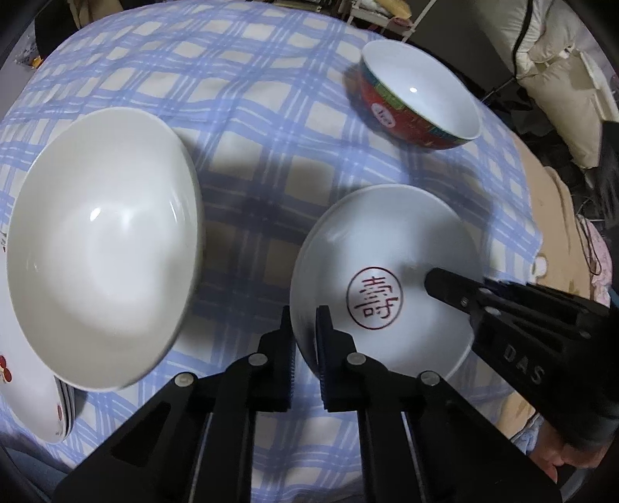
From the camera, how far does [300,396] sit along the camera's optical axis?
0.132m

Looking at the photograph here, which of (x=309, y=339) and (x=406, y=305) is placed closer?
(x=309, y=339)

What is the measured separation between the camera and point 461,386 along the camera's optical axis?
0.503ft

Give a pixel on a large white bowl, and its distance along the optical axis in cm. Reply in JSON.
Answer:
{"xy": [104, 247], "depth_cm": 11.2}

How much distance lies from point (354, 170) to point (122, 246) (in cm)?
16.1

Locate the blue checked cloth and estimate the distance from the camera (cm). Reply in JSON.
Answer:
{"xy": [247, 128], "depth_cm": 14.1}

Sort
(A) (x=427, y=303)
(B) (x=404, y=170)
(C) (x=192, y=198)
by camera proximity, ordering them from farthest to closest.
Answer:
(B) (x=404, y=170), (A) (x=427, y=303), (C) (x=192, y=198)

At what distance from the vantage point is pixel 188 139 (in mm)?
133

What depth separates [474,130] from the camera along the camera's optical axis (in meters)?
0.134

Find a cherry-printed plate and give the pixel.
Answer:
(27, 391)

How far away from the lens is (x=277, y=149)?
0.475ft

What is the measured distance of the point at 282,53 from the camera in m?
0.159

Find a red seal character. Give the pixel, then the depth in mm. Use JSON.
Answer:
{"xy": [382, 271], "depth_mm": 148}

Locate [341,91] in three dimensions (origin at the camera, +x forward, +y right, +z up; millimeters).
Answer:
(163, 29, 132)

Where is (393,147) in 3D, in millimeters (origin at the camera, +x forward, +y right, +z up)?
(165, 68, 82)

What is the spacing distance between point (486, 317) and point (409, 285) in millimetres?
73

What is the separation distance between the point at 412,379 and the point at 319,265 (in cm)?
7.7

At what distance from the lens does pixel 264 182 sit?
141mm

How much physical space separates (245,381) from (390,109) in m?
0.161

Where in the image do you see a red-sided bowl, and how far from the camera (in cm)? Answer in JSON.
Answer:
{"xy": [418, 96], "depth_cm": 17.0}

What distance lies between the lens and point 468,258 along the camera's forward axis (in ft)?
0.397

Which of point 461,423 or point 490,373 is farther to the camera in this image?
point 490,373
